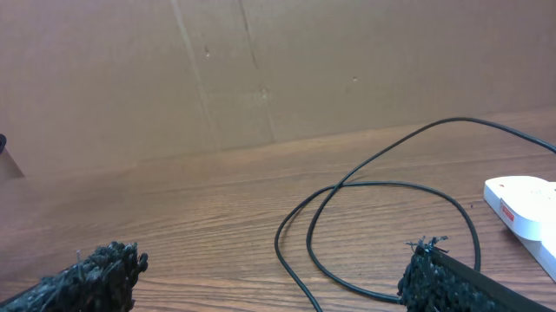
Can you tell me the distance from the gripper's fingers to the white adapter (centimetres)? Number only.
31.9
